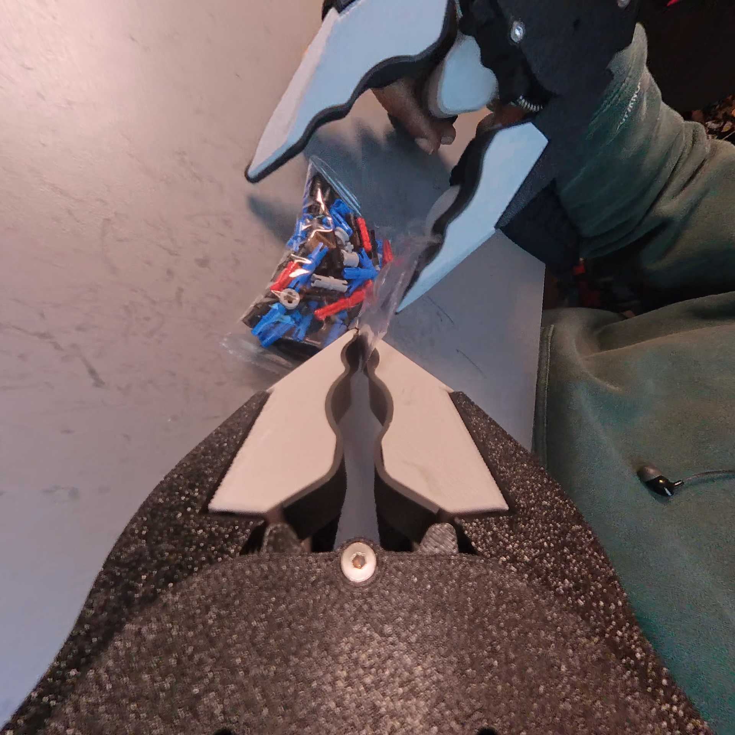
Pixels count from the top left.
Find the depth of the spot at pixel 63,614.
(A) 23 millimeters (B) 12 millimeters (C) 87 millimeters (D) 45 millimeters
(C)
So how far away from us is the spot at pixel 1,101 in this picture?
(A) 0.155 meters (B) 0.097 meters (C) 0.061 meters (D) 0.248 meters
(B)
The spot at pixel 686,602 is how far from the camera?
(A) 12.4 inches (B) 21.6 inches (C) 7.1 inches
(C)
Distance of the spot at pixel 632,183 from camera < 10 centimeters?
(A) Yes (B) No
(B)
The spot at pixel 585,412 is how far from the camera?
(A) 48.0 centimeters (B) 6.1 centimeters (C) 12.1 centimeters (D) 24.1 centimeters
(D)
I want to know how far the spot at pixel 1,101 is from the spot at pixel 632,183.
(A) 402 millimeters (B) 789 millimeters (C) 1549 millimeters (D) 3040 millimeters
(A)
